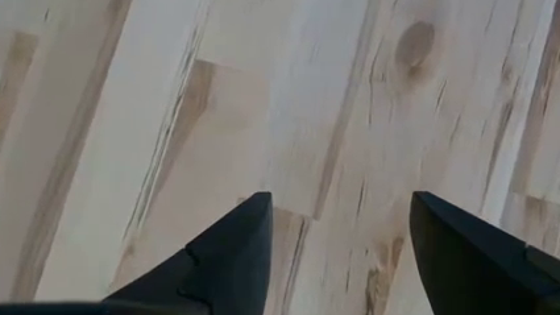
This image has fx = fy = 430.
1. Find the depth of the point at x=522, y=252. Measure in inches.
Approximately 2.8 inches.
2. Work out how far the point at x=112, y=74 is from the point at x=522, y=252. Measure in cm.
The distance is about 22.0 centimeters.
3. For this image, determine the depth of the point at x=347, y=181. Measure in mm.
Depth: 221 millimeters.
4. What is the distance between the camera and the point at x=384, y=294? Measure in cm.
The depth is 21.6 centimeters.
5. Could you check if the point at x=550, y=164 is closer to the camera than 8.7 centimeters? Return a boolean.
false
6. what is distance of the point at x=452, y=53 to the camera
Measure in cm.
21.7 centimeters from the camera.
